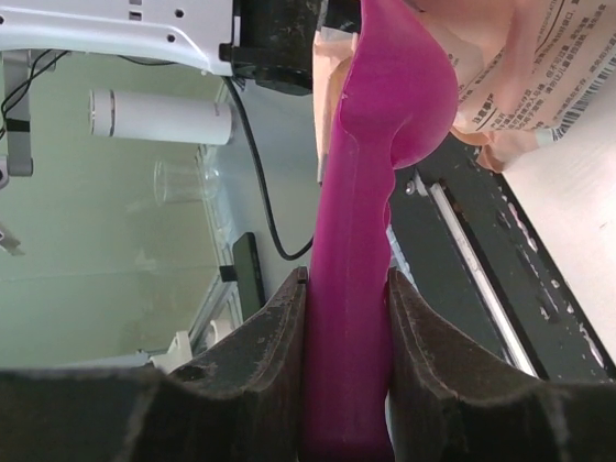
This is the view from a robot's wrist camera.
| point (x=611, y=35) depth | 9 inches |
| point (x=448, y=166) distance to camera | 15 inches |
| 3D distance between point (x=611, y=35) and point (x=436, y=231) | 8 inches |
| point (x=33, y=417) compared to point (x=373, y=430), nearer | point (x=33, y=417) |
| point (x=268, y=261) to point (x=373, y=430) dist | 23 inches |
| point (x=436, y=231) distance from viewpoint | 15 inches |
